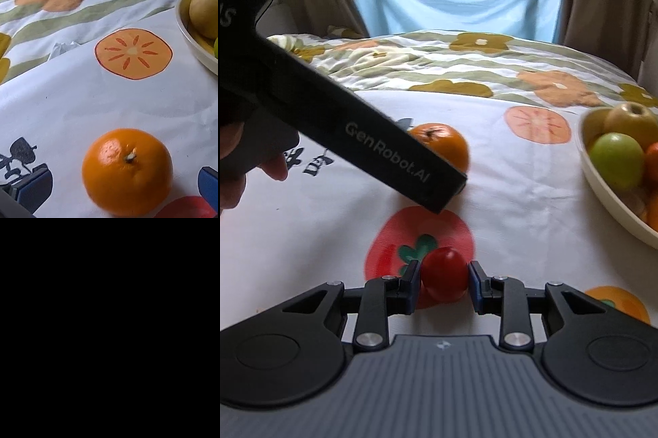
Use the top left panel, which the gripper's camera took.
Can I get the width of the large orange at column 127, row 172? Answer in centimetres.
5.9 centimetres
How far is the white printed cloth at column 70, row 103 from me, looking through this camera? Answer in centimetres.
22.9 centimetres
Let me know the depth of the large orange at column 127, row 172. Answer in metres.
0.144 metres
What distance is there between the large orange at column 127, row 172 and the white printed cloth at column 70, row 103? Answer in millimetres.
110 millimetres
